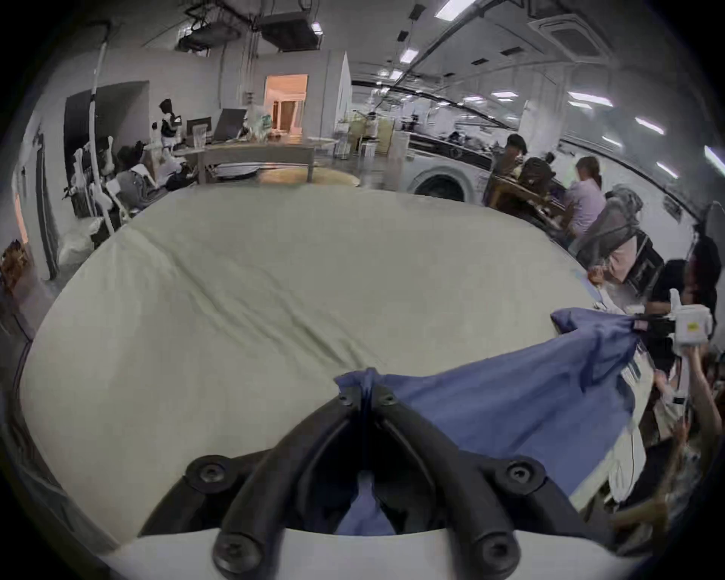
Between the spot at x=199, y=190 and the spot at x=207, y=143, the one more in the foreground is the spot at x=199, y=190.
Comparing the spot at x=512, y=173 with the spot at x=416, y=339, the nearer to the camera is the spot at x=416, y=339.
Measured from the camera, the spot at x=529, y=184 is 42.9 inches away.
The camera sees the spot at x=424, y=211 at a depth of 28.9 inches.
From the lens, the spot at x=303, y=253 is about 16.0 inches away.
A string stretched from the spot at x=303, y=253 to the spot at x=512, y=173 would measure 64.7 inches.
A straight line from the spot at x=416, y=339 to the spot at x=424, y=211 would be 23.4 inches long.
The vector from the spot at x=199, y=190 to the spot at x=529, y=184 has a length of 76.8 inches.
